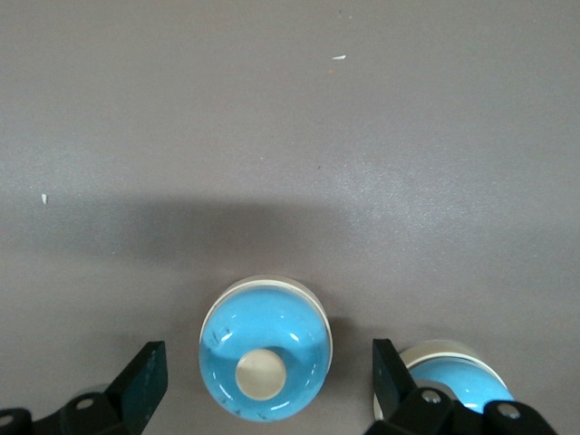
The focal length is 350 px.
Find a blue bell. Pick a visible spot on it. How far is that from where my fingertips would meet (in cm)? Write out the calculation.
Where the fingertips would meet: at (269, 346), depth: about 16.4 cm
Blue bell: at (265, 360), depth: about 13.5 cm
Ahead = object depth - fingertip depth = 13.5 - 16.4 = -2.9 cm
Right of the fingertips: about 0.0 cm
Down from the fingertips: about -0.5 cm
Straight-line distance = sqrt(ahead^2 + right^2 + down^2) = sqrt((-2.9)^2 + 0.0^2 + (-0.5)^2) = 2.9 cm
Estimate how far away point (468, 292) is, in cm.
17.4
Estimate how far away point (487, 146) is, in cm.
17.3
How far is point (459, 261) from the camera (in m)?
0.17
